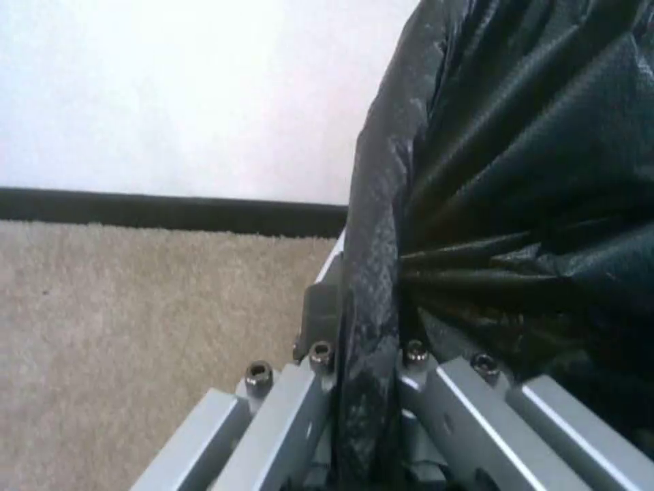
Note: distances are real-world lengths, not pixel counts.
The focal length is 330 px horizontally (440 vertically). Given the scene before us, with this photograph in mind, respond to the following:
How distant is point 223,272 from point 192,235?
83mm

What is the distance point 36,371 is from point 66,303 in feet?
0.27

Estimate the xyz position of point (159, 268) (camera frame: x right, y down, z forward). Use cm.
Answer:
(-26.4, 2.3, 52.3)

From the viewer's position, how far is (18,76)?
16.10 inches

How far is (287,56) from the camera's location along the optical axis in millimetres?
386

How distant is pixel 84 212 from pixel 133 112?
20.3 centimetres

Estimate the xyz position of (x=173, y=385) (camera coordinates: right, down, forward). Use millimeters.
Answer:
(-200, 135, 433)

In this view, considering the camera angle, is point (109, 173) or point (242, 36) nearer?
point (242, 36)

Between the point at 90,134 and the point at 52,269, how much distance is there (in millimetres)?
183

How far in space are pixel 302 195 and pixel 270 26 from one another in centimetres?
20.0

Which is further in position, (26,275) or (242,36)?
(26,275)

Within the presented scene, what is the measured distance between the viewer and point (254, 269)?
0.53 metres

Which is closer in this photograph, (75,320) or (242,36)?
(242,36)

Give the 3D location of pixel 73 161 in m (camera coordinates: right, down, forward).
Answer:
(-0.381, -0.098, 0.494)

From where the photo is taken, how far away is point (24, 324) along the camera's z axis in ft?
1.53

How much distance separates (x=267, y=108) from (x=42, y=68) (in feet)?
0.90

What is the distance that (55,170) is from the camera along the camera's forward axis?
1.655 ft

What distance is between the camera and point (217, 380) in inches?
17.27

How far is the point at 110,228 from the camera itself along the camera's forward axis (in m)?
0.56

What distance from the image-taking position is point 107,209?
542 mm

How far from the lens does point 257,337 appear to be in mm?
471
